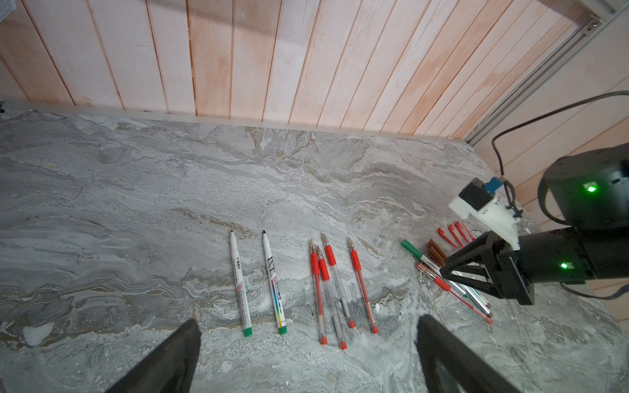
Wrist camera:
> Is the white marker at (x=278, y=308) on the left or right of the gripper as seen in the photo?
Left
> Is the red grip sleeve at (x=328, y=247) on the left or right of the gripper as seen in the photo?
Right
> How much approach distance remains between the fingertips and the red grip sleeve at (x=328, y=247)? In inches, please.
8.8 inches
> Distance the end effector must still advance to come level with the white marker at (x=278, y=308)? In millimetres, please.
133 millimetres
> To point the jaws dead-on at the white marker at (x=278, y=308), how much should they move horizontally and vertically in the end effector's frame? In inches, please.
Left 1.4 inches, down 5.9 inches
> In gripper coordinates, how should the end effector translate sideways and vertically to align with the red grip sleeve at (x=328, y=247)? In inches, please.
Right 1.4 inches, down 5.2 inches
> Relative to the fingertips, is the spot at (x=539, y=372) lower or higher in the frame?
Lower
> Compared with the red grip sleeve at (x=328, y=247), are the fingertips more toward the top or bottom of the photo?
Bottom
